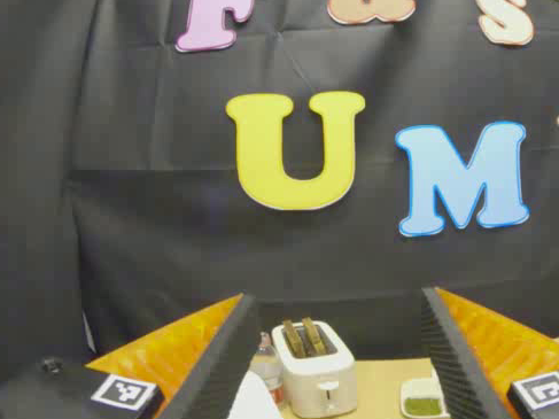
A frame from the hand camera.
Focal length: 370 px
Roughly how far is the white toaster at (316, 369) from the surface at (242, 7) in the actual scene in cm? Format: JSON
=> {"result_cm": 107.5}
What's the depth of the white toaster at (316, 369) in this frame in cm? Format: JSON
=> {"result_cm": 63.6}
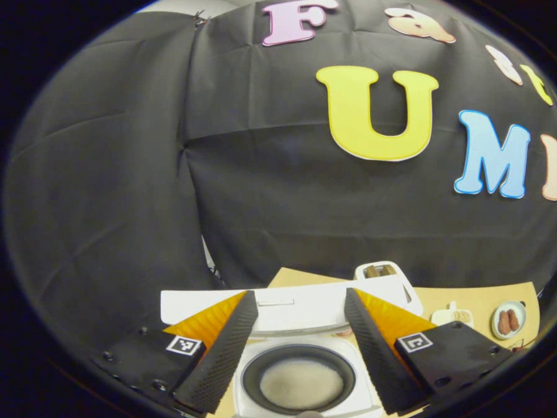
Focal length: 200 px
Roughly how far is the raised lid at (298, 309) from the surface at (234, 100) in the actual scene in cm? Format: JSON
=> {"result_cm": 63.6}
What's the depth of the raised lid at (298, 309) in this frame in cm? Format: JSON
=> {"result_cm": 15.0}
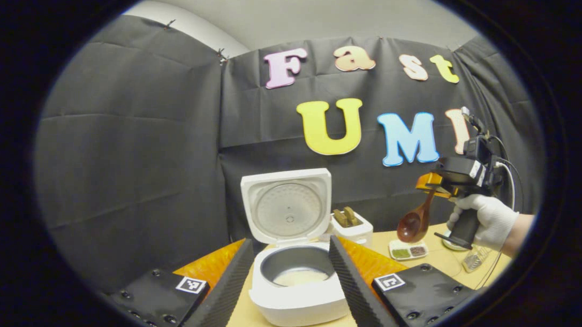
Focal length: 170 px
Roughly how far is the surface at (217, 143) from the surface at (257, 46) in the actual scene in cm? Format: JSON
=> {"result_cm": 261.6}
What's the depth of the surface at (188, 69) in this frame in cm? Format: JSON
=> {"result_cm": 77.1}
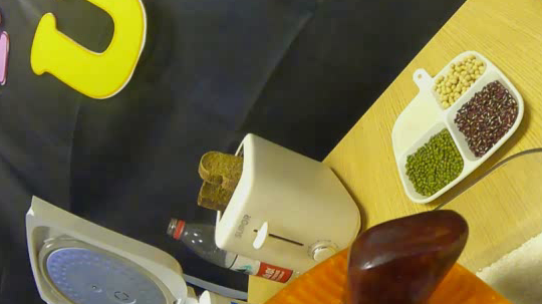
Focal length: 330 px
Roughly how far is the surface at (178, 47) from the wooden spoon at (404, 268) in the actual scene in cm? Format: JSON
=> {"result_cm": 62.8}
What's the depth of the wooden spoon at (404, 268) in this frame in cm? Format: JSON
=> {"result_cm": 7.1}
